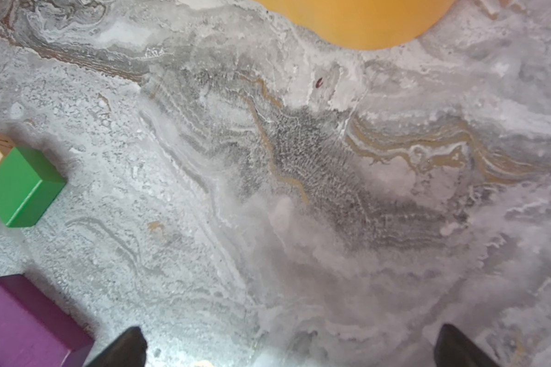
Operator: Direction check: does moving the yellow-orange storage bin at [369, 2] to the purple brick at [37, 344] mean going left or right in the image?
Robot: left
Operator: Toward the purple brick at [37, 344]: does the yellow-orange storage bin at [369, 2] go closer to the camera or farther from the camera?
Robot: farther
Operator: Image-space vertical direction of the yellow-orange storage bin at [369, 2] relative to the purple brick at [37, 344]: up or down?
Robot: up
